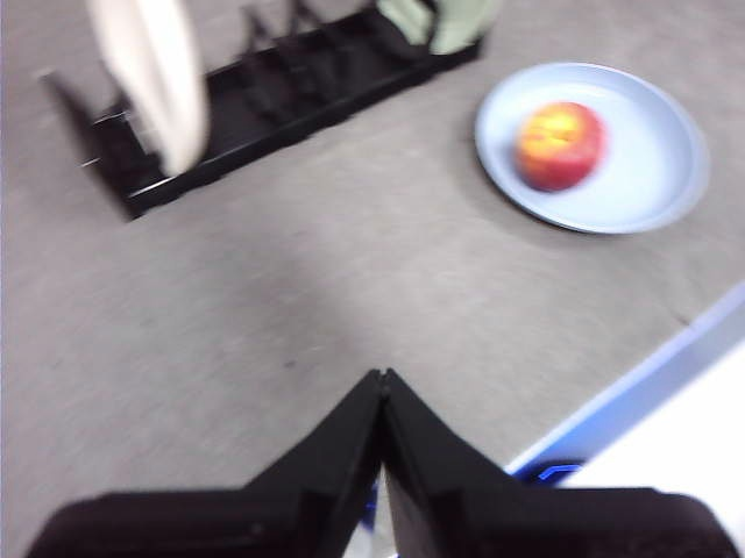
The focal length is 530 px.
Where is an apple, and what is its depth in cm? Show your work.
Position in the image: (560, 144)
Edge pixels: (513, 147), (604, 147)
Span in the image = 604 - 513 = 91 px
True span: about 7.5 cm
Distance from the camera = focal length * true span / span in the image = 530 * 7.5 / 91 = 43.7 cm
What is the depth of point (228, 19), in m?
0.601
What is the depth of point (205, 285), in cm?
44.8
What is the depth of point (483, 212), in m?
0.479
